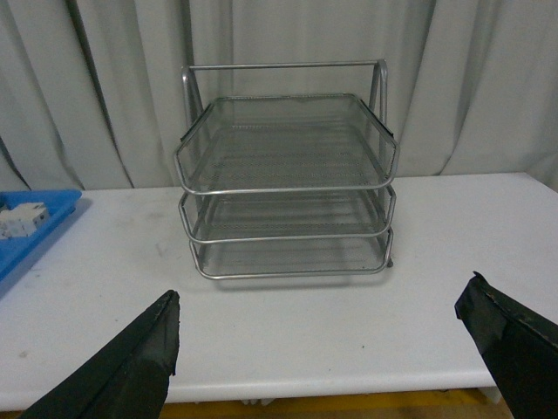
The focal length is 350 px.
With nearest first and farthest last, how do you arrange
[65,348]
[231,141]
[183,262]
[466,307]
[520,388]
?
[520,388] < [466,307] < [65,348] < [183,262] < [231,141]

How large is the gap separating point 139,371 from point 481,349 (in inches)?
3.44

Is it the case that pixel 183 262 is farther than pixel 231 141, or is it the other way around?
pixel 231 141

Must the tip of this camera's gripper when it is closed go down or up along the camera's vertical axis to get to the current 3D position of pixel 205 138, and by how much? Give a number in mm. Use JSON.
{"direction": "up", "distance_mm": 139}

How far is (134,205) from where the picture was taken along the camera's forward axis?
26.90 inches

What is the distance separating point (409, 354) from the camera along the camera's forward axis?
1.244 feet

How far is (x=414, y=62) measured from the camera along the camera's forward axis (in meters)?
0.632

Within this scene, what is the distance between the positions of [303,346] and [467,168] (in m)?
0.562

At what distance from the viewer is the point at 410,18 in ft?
1.945

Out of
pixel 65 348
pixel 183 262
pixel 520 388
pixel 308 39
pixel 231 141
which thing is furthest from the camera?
pixel 231 141

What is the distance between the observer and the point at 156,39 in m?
0.567

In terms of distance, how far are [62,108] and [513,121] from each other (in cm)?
86.1

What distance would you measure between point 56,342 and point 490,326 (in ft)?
1.546

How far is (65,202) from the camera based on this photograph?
656mm

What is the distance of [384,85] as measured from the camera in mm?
490

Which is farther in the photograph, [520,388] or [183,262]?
[183,262]

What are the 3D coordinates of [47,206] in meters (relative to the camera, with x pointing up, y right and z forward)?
(0.014, -0.449, 0.666)

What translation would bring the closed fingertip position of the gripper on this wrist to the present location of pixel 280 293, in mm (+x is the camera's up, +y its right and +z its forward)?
(-85, -7, 367)

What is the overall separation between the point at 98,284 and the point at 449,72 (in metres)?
0.679

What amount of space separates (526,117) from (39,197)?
0.973 m

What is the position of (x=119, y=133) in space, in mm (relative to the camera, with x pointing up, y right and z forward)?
(154, -310, 667)

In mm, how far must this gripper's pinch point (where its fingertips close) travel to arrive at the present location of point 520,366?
54

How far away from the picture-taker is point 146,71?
2.009ft

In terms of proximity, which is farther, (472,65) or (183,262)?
(472,65)

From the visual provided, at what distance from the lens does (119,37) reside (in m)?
0.581

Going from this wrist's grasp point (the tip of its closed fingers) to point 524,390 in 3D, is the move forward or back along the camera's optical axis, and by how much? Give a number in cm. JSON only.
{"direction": "back", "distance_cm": 2.1}

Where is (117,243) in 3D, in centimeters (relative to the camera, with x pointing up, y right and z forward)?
(-5.0, -27.0, 57.5)
